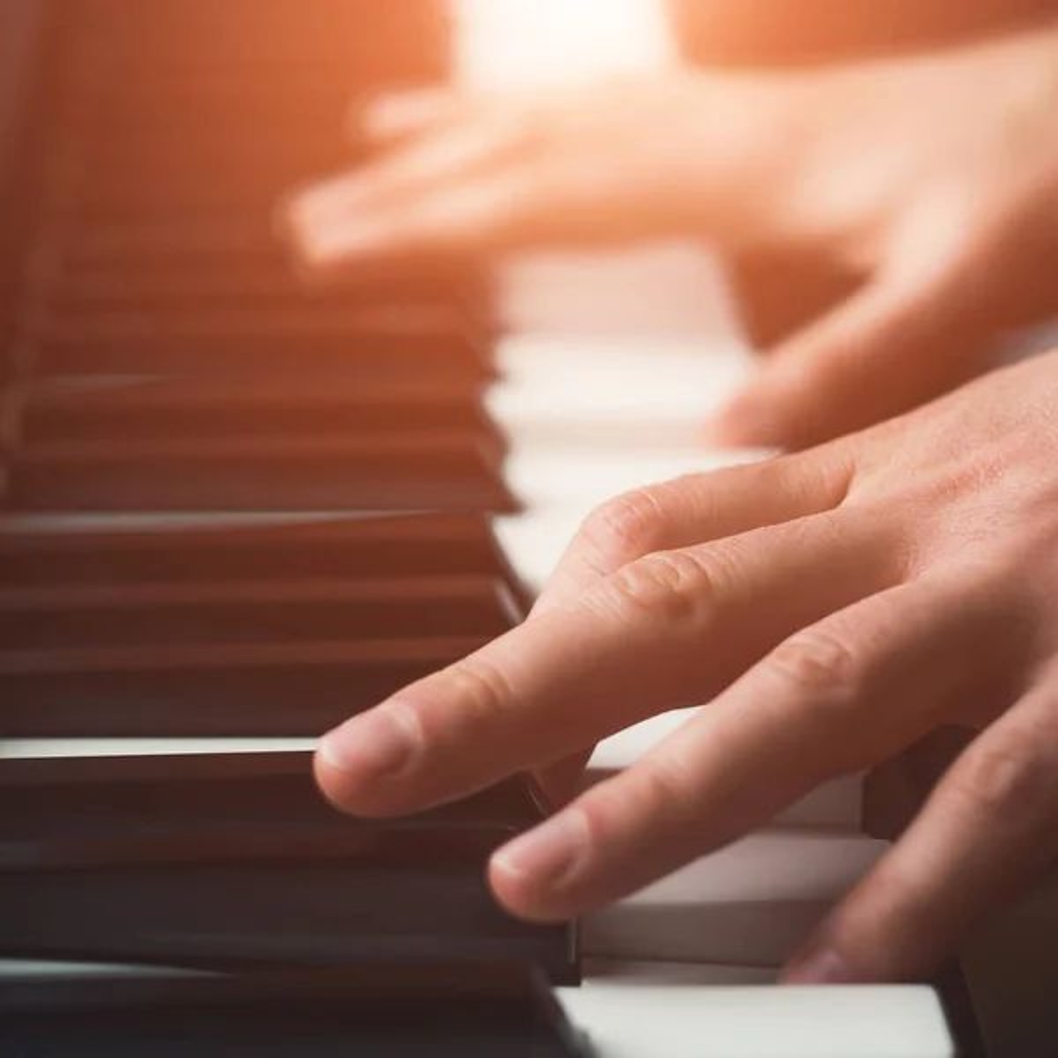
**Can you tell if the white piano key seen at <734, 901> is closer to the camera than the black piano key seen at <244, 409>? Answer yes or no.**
yes

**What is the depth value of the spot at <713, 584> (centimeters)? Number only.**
37.1

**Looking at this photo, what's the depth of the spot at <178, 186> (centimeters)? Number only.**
55.5

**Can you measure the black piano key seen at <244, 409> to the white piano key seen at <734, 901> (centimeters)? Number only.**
17.9

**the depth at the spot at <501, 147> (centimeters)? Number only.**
60.3

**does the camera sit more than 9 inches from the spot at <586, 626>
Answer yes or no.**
yes

